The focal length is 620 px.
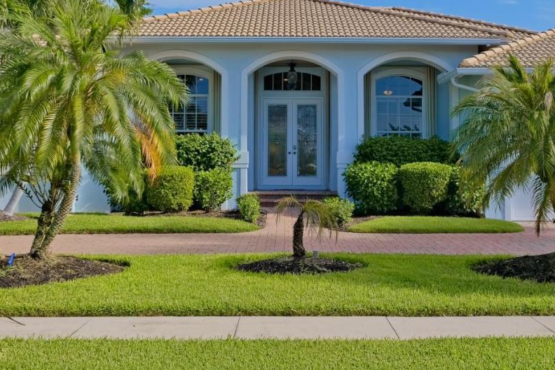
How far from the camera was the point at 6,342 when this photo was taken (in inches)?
226

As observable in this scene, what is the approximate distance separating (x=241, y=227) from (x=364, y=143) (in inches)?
189

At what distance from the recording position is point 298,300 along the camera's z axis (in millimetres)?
7055

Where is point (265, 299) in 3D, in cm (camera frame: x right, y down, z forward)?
(-13, 129, 708)

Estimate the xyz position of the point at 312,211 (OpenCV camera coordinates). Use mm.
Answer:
(495, 360, 8607)

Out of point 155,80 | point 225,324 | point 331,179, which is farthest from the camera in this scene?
point 331,179

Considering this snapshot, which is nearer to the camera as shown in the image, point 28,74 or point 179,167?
point 28,74

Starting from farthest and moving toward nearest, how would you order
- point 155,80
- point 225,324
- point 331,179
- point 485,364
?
point 331,179 > point 155,80 > point 225,324 > point 485,364

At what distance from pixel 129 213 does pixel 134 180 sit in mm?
6951

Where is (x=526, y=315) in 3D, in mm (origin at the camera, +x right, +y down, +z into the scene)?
(2707, 1414, 6739)

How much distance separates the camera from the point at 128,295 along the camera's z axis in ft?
24.2

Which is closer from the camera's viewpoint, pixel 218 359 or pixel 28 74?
pixel 218 359

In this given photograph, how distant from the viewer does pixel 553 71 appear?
15326mm

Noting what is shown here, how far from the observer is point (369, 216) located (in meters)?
15.6

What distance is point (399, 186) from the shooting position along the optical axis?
1559cm

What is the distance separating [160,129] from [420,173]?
8082 mm

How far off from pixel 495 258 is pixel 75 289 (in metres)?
6.39

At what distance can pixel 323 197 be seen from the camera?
56.2ft

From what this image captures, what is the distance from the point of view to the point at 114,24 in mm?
8240

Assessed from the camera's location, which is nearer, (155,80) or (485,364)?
(485,364)

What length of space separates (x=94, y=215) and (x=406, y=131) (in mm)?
9080

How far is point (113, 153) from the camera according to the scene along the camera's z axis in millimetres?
9514

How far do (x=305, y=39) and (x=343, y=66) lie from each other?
138 cm
